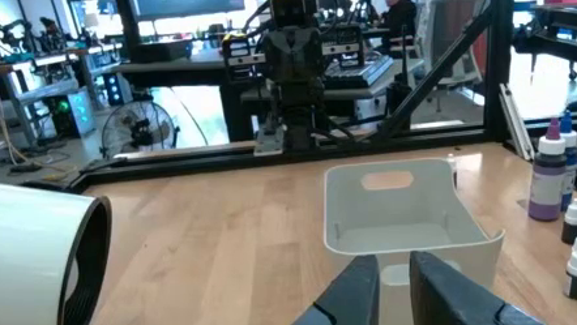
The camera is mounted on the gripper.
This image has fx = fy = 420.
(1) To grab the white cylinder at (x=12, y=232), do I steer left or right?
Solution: I'd say left.
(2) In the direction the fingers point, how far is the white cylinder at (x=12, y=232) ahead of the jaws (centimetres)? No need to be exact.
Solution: 13 cm more.
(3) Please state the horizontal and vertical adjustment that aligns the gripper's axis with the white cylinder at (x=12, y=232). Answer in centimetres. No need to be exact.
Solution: Go 21 cm left and 6 cm down.
